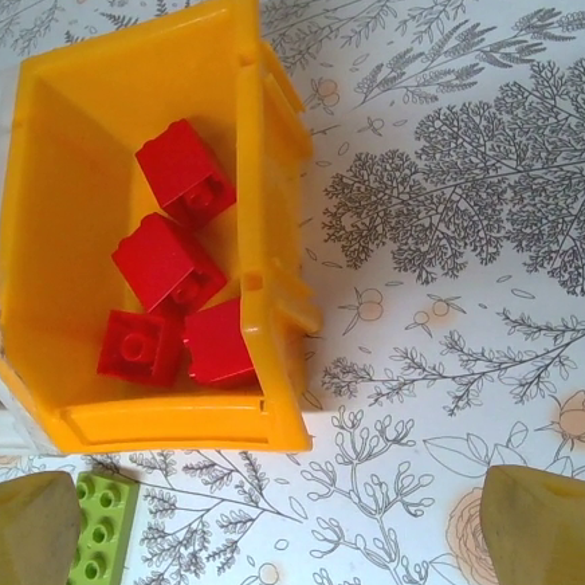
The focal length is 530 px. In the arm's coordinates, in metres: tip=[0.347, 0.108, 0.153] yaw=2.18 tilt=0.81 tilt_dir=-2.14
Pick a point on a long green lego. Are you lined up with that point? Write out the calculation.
Long green lego: at (103, 542)
Going straight down, the gripper lands at: (402, 469)
Gap right in the picture: about -0.138 m
Gap up in the picture: about -0.032 m
Picture right, in the arm's axes = (cos(yaw), sin(yaw)) = (cos(2.18), sin(2.18)) = (-0.572, 0.820)
Picture up, in the arm's axes = (-sin(yaw), cos(yaw)) = (-0.820, -0.572)
Move = gap right * picture right + gap up * picture up = -0.138 * (-0.572, 0.820) + (-0.032) * (-0.820, -0.572) = (0.105, -0.095) m
New position = tip + move = (0.347, 0.108) + (0.105, -0.095) = (0.452, 0.013) m
Length of the move = sqrt(0.105^2 + (-0.095)^2) = 0.142 m
Lined up (within 0.02 m)? 0.142 >= 0.02, so no
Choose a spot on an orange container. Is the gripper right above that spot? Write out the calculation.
Orange container: at (273, 242)
Going straight down, the gripper lands at: (402, 469)
Gap right in the picture: about -0.029 m
Gap up in the picture: about 0.080 m
Picture right, in the arm's axes = (cos(yaw), sin(yaw)) = (cos(2.18), sin(2.18)) = (-0.572, 0.820)
Picture up, in the arm's axes = (-sin(yaw), cos(yaw)) = (-0.820, -0.572)
Move = gap right * picture right + gap up * picture up = -0.029 * (-0.572, 0.820) + 0.080 * (-0.820, -0.572) = (-0.049, -0.070) m
New position = tip + move = (0.347, 0.108) + (-0.049, -0.070) = (0.298, 0.038) m
Length of the move = sqrt((-0.049)^2 + (-0.070)^2) = 0.085 m
Lined up (within 0.02 m)? 0.085 >= 0.02, so no
